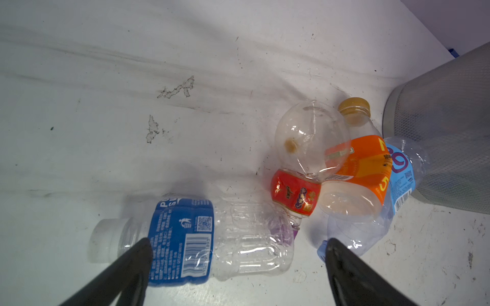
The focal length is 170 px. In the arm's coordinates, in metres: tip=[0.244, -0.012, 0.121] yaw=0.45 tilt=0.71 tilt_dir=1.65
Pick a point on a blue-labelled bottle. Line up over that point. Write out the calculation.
Blue-labelled bottle: at (180, 238)
Where the gripper would land: (220, 228)
Offset right in the image ≈ -0.031 m
Offset up in the image ≈ -0.004 m
Image right, in the arm's axes = (cos(yaw), sin(yaw)) = (cos(0.45), sin(0.45)) = (0.900, 0.435)
Image up, in the arm's axes = (-sin(yaw), cos(yaw)) = (-0.435, 0.900)
Move = offset right × image right + offset up × image up = -0.031 × (0.900, 0.435) + (-0.004) × (-0.435, 0.900) = (-0.026, -0.017) m
Target = tip + move = (0.244, -0.012) + (-0.026, -0.017) = (0.218, -0.029) m
Distance to move = √((-0.026)² + (-0.017)²) = 0.031 m
Lined up before moving (within 0.02 m)? 0.031 ≥ 0.02, so no
